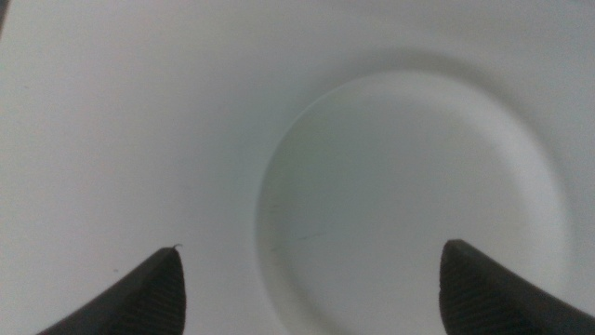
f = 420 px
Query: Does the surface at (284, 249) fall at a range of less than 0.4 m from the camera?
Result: Yes
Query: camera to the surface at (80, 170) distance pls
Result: 0.24 m
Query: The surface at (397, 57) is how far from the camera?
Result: 0.27 m
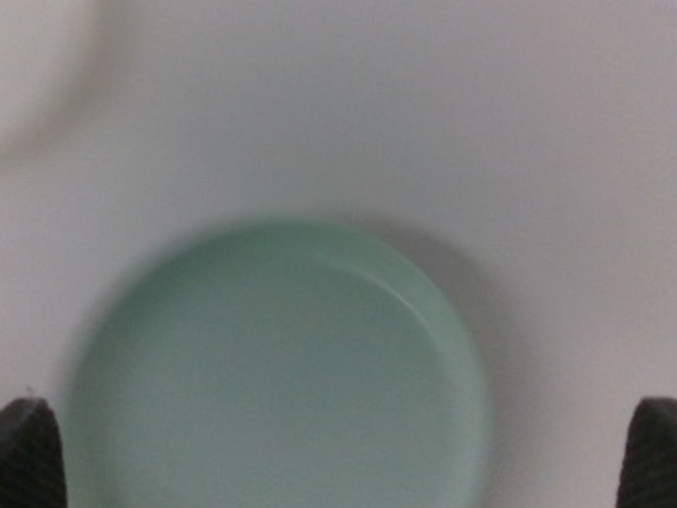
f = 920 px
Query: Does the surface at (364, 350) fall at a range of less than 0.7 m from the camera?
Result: Yes
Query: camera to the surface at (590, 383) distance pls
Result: 0.39 m
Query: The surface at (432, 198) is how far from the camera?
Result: 0.44 m
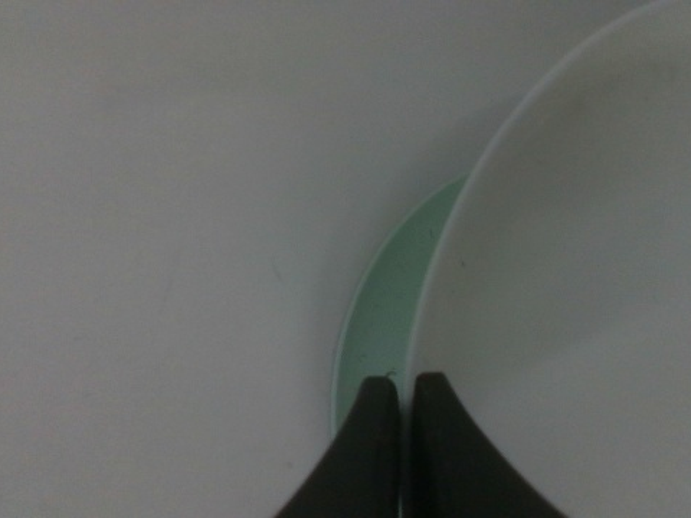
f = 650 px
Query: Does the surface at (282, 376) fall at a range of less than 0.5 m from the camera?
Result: Yes
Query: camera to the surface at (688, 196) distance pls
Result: 0.14 m
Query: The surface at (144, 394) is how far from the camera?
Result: 0.22 m
